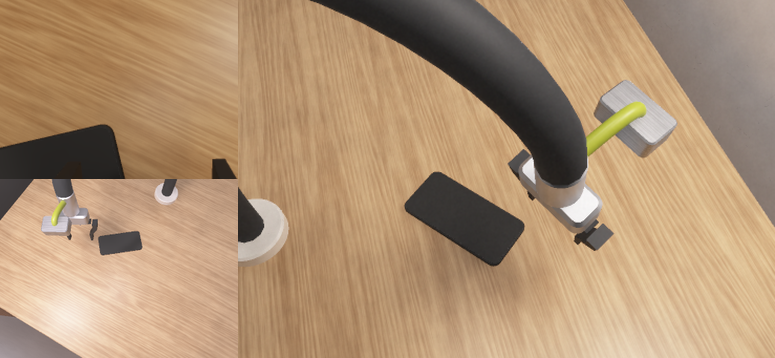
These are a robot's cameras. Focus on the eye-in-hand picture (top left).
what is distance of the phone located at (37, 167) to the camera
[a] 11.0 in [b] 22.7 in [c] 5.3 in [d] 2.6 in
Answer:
a
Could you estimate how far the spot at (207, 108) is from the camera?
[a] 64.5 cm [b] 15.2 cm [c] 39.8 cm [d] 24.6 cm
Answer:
d
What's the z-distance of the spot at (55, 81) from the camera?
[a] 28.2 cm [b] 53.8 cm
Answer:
a
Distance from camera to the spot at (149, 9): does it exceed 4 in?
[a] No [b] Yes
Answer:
b
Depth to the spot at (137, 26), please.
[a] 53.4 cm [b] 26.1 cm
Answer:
b
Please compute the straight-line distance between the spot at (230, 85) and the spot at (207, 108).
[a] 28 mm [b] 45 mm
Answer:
a
